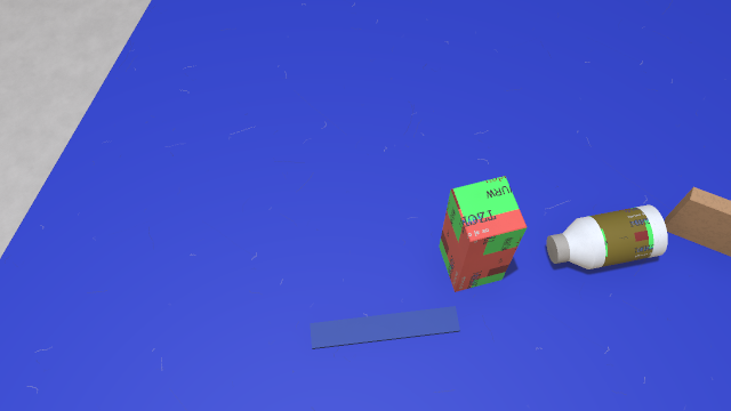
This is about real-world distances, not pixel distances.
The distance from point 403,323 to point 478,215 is 16 cm.
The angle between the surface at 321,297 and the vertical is 90°.
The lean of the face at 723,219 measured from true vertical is 1°.
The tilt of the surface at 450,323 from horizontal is 0°.
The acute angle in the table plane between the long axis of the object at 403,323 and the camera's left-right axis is 7°.
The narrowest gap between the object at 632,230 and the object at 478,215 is 5 cm.
